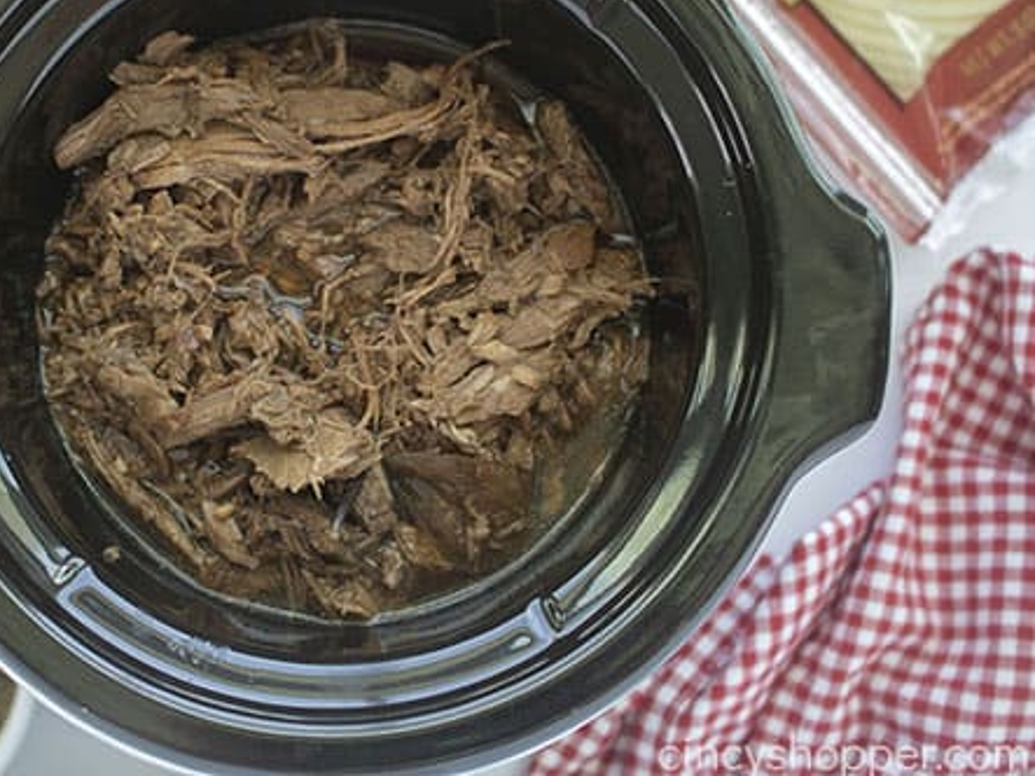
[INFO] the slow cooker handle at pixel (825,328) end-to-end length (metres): 0.08
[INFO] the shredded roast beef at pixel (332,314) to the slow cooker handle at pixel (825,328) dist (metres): 0.16
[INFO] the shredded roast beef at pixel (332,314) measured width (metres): 0.19
